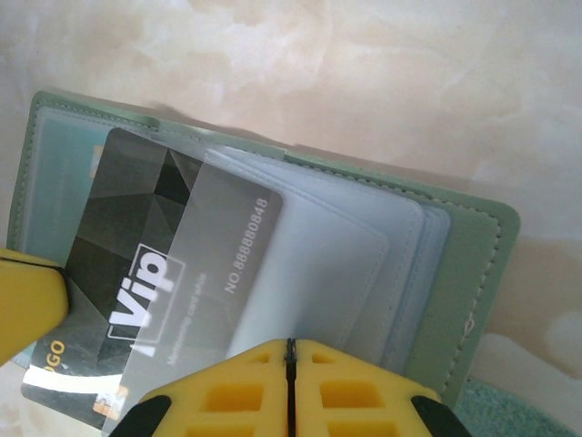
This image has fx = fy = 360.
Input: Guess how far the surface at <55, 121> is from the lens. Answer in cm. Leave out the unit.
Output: 12.0
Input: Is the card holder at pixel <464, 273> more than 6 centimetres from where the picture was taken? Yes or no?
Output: yes
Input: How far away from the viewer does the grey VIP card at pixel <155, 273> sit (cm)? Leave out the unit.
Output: 9.9
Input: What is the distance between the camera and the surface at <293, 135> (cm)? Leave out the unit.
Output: 9.8
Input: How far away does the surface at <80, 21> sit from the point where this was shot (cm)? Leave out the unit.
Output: 12.3
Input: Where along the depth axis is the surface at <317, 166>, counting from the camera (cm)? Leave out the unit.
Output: 9.6
